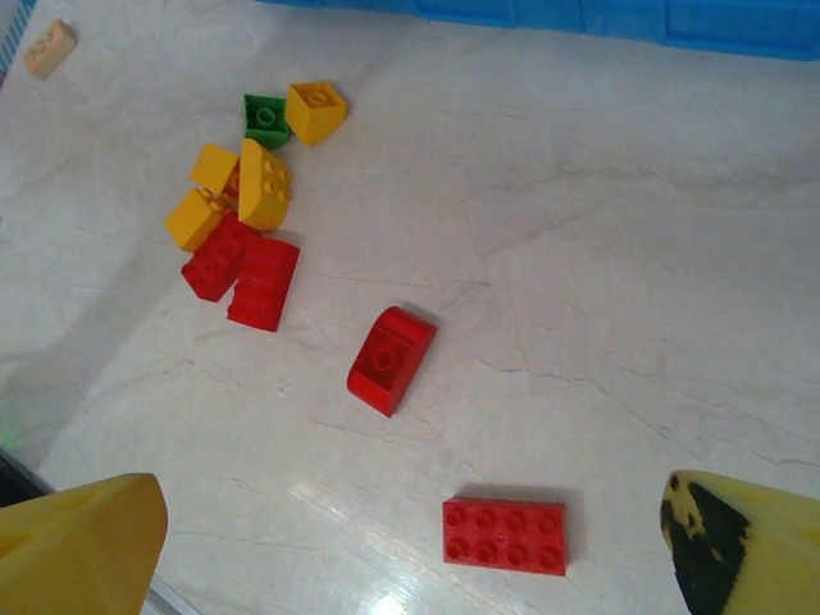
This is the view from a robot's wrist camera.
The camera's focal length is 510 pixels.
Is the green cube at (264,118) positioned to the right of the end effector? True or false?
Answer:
False.
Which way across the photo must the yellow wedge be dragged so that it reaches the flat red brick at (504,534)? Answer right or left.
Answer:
Right.
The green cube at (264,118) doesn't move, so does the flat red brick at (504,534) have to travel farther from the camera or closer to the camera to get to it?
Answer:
Farther.
